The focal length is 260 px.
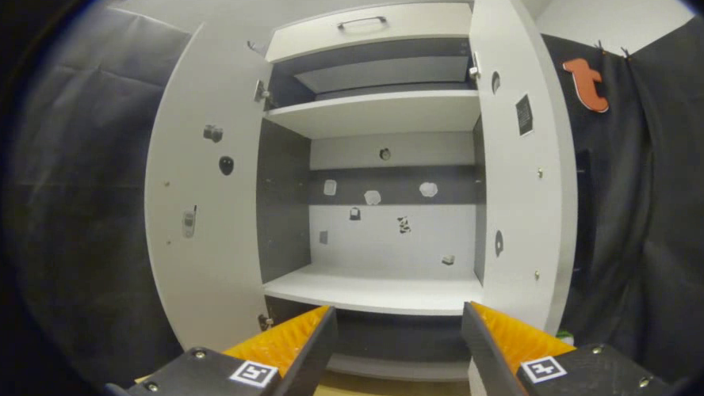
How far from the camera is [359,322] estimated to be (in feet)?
2.31

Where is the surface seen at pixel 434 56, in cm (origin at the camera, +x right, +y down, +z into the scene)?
(17.7, -38.4, 49.3)

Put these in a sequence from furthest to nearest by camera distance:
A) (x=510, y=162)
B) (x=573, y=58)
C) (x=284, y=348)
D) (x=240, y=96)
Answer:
(x=573, y=58) → (x=240, y=96) → (x=510, y=162) → (x=284, y=348)

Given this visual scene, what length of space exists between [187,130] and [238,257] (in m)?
0.28

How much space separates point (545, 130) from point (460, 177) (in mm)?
504

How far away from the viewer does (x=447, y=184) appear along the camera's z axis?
2.139ft

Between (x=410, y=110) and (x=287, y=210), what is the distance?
0.41m

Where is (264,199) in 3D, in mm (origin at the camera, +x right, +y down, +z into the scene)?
(-202, 2, 558)

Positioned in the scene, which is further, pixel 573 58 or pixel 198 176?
pixel 573 58

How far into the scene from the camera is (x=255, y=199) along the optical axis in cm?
51.8

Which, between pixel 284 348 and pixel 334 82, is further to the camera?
pixel 334 82

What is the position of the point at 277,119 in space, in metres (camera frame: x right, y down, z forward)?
(-0.184, -0.210, 0.570)

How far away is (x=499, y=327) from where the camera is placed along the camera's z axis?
0.323 feet

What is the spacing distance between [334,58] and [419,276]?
686 mm

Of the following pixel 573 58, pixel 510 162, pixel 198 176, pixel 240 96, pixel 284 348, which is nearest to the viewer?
pixel 284 348

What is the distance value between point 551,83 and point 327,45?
496 mm

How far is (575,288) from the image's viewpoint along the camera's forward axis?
59.4cm

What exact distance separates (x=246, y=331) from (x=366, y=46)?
2.405 feet

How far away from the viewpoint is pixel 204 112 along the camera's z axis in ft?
1.18

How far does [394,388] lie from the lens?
0.50m

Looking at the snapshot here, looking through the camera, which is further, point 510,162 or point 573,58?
point 573,58

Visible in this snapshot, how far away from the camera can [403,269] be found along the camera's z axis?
700 mm

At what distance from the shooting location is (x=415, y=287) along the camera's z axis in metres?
0.57
